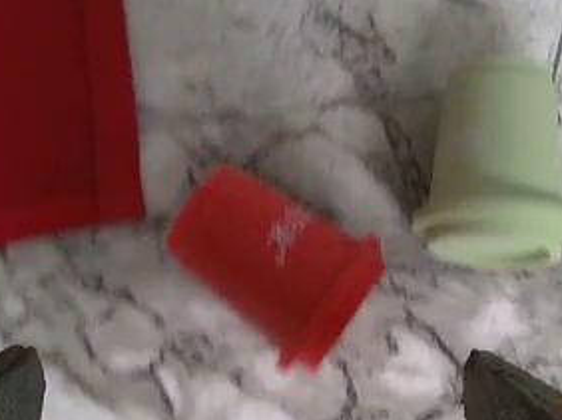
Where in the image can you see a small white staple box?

I don't see any small white staple box in this image.

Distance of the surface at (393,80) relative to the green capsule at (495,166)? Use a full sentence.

The vector from the green capsule at (495,166) to the surface at (393,80) has a length of 0.039 m.

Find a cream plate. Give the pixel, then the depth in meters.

I don't see the cream plate anywhere in the frame.

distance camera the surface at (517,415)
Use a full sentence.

Along the camera's viewing axis, the surface at (517,415) is 0.115 m out.

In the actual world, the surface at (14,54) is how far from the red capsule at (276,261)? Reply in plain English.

Straight-line distance, the surface at (14,54) to the red capsule at (276,261): 0.078 m.

